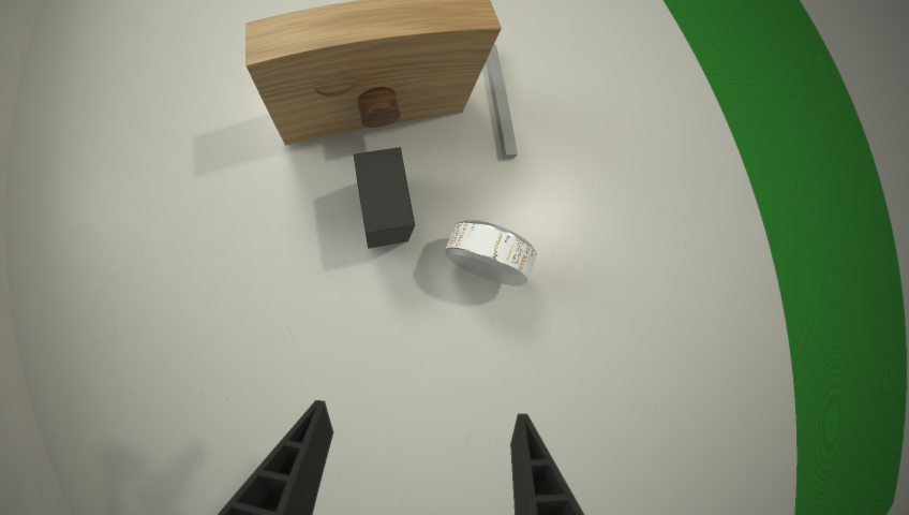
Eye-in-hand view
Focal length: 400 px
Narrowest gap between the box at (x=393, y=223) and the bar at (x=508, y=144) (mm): 124 millimeters
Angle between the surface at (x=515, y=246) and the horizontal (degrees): 13°
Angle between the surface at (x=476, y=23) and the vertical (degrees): 90°
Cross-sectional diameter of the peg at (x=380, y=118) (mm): 38 millimeters
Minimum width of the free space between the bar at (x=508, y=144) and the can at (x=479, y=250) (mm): 102 millimeters
